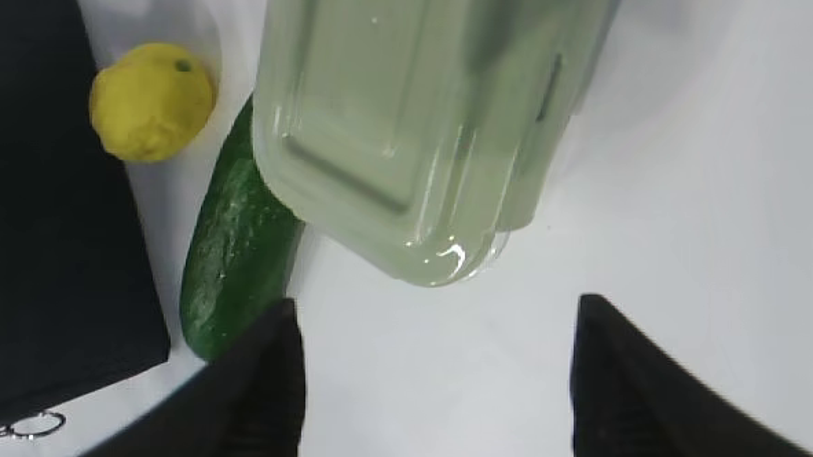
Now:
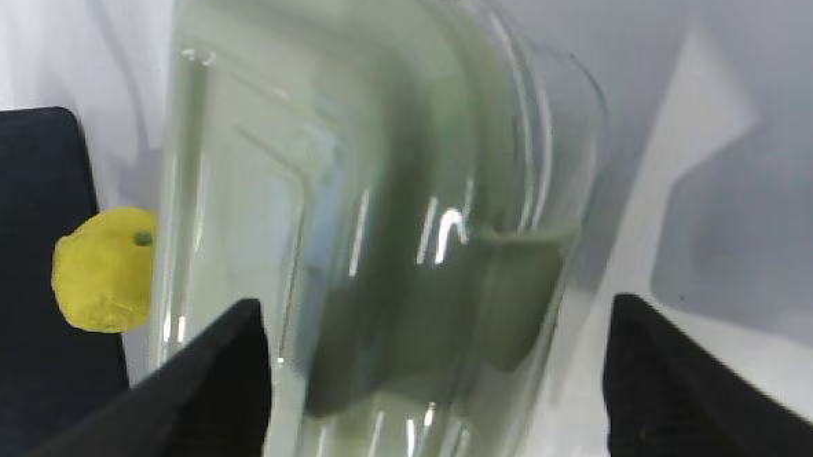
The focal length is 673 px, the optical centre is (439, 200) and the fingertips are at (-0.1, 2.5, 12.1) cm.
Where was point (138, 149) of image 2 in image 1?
[150, 0]
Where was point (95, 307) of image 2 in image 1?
[142, 128]
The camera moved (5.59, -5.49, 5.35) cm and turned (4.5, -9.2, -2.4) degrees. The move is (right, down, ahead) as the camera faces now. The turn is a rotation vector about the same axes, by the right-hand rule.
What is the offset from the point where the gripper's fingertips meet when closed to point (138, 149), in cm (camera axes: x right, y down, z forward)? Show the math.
Same point in image 1: (150, 0)
Lens distortion: small
Corrected for the turn = (150, 0) rotated by (-4.5, 9.2, 2.4) degrees = (282, 56)
Disparity in x = 282 - 138 = 144 px
Pixels from centre = 282 - 439 = -157 px
Depth = (focal length × move right - pixels from centre × move ahead) / disparity = (673 × 5.59 - (-157) × 5.35) / 144 = (3762.07 - (-839.95)) / 144 = 4602.02 / 144 = 32.0 cm
Right of the camera ≈ -14.1 cm
Down from the camera ≈ -2.4 cm
Offset = (right, down, depth) - fingertips = (-14.1, -2.4, 32.0) - (-0.1, 2.5, 12.1) = (-14.0, -4.9, 19.9) cm
Is that point where the fingertips would close? no
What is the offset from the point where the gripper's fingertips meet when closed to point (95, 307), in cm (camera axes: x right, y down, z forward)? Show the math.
Same point in image 1: (142, 128)
Lens distortion: small
Corrected for the turn = (142, 128) rotated by (-4.5, 9.2, 2.4) degrees = (267, 174)
Disparity in x = 267 - 95 = 172 px
Pixels from centre = 267 - 439 = -172 px
Depth = (focal length × move right - pixels from centre × move ahead) / disparity = (673 × 5.59 - (-172) × 5.35) / 172 = (3762.07 - (-920.2)) / 172 = 4682.27 / 172 = 27.2 cm
Right of the camera ≈ -13.7 cm
Down from the camera ≈ 4.3 cm
Offset = (right, down, depth) - fingertips = (-13.7, 4.3, 27.2) - (-0.1, 2.5, 12.1) = (-13.6, 1.8, 15.1) cm
Is that point where the fingertips would close? no
